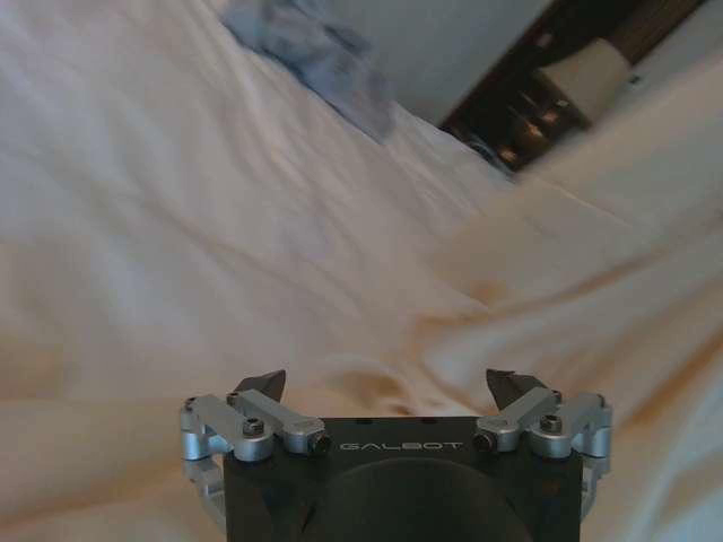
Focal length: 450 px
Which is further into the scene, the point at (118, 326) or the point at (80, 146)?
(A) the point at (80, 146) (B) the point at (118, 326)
A
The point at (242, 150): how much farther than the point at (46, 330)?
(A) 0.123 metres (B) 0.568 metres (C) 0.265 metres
C
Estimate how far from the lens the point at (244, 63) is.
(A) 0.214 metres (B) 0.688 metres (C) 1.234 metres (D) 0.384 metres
B
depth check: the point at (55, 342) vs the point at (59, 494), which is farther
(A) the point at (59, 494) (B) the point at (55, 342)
B
